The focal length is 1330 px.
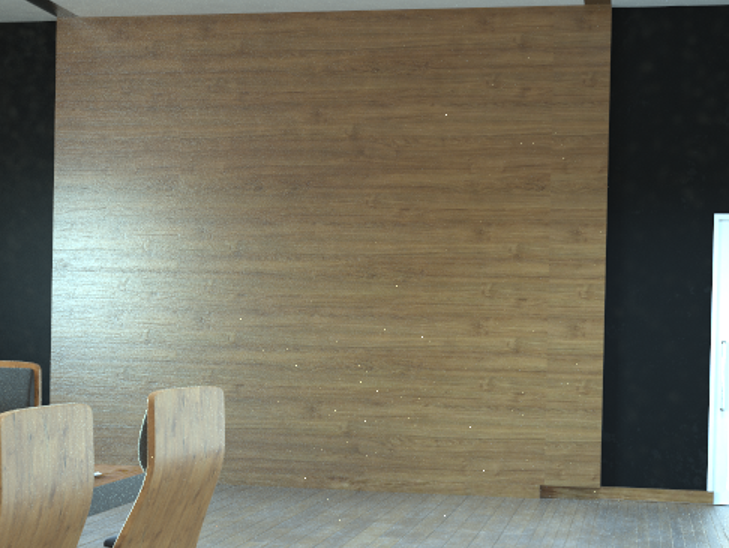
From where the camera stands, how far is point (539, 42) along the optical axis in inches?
398

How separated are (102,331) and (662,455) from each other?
14.8 feet

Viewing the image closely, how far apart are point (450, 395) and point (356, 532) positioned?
7.22 ft

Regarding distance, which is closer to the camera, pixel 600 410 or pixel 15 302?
pixel 600 410

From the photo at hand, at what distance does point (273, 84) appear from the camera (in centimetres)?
1052

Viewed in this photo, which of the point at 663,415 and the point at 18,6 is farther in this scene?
the point at 18,6

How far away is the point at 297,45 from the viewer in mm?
10494

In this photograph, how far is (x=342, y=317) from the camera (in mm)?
10329

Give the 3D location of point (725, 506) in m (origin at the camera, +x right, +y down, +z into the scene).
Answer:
(2.66, 1.72, 9.71)

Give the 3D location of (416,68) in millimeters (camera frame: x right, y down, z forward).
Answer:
(398, -1573, 10295)

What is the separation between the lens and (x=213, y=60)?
1062cm

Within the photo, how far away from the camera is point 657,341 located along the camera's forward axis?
32.6 ft

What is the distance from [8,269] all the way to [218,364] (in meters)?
1.99

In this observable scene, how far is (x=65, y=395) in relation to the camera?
35.3 feet

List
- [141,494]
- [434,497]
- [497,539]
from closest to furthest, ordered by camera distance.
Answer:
[141,494]
[497,539]
[434,497]

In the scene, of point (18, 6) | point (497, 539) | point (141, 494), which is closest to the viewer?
point (141, 494)

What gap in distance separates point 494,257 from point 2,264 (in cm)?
409

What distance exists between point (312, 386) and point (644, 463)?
2.60 m

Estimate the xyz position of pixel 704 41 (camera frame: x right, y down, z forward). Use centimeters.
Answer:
(253, -173, 997)

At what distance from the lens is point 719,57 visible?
9947 millimetres

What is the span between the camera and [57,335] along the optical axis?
10799 mm

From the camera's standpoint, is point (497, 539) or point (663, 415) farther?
point (663, 415)

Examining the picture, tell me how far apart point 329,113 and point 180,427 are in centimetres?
734
